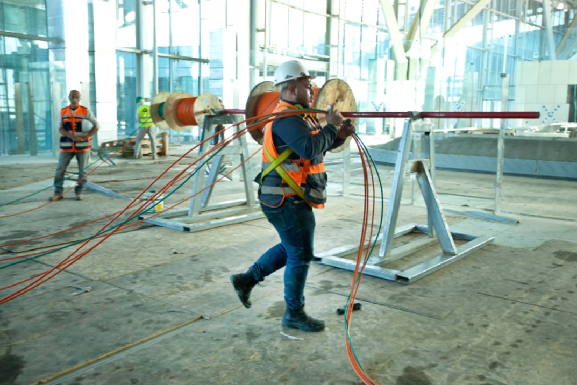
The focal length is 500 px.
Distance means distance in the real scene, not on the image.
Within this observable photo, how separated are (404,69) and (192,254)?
1043 centimetres

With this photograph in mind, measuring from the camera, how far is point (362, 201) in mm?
9405

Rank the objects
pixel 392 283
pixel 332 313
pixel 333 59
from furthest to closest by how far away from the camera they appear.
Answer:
pixel 333 59, pixel 392 283, pixel 332 313

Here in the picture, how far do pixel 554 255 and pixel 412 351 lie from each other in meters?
3.27

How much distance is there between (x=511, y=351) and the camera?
3.36 m

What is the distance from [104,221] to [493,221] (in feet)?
19.2

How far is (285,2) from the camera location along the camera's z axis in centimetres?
2338

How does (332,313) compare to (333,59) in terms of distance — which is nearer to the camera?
(332,313)

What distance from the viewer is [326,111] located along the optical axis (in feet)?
11.7

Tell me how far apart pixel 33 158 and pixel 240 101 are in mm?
7569

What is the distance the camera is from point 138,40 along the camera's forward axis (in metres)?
19.1

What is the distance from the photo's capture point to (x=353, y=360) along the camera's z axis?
10.4 feet

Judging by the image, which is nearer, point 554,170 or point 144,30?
point 554,170

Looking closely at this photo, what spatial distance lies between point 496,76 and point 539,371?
10024 mm

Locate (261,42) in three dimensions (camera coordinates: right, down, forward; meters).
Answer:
(-1.25, -6.83, 22.73)

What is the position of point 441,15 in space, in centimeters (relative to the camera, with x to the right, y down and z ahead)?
(697, -803, 2262)

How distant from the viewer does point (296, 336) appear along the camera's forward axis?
11.7ft

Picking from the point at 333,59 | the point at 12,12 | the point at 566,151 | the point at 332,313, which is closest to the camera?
the point at 332,313

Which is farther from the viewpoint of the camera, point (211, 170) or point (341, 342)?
point (211, 170)

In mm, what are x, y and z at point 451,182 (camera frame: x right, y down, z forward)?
(3821, -246, 11693)

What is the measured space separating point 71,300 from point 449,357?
301 centimetres

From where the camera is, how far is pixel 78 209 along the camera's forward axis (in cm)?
813

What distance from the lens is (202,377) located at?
3.00 m
